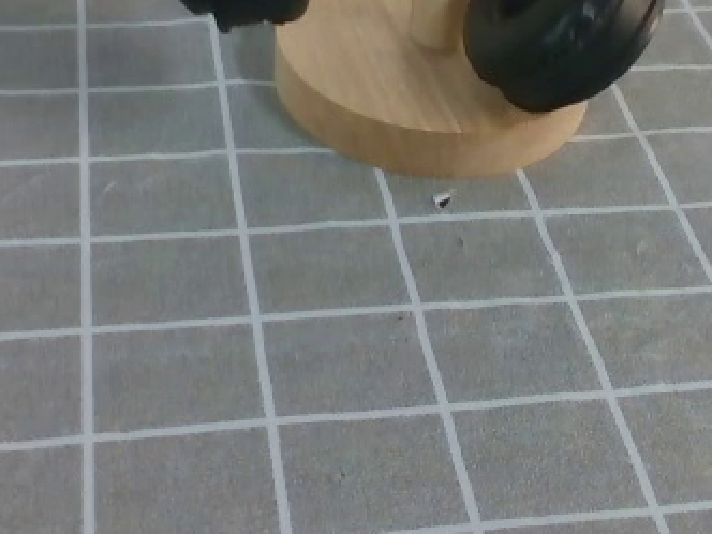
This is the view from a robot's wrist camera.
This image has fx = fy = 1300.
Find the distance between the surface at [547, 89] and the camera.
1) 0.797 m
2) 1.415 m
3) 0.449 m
3
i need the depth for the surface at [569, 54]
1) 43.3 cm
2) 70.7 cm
1
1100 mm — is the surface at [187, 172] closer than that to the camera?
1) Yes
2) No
1
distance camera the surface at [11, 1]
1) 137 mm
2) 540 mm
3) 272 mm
2
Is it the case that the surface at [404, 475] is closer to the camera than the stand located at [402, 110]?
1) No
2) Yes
2
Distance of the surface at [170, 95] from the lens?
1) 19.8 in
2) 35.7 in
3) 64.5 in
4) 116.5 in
1
